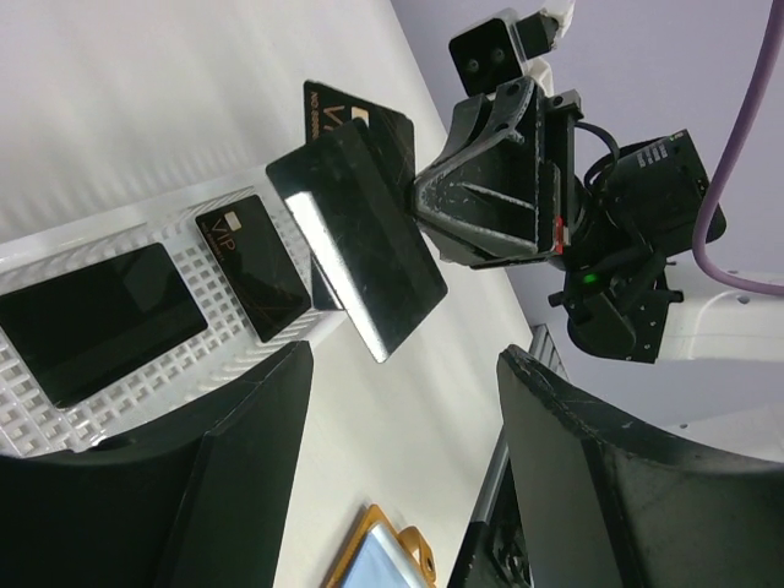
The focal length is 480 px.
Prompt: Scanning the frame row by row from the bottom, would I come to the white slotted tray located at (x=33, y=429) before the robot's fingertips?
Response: Yes

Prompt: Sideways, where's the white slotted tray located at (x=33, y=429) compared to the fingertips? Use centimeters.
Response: Left: 15.0 centimeters

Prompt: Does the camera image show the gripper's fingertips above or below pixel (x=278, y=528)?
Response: Above

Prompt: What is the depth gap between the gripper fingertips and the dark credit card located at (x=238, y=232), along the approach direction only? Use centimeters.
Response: About 14.1 centimeters

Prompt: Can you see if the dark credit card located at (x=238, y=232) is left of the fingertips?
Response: Yes

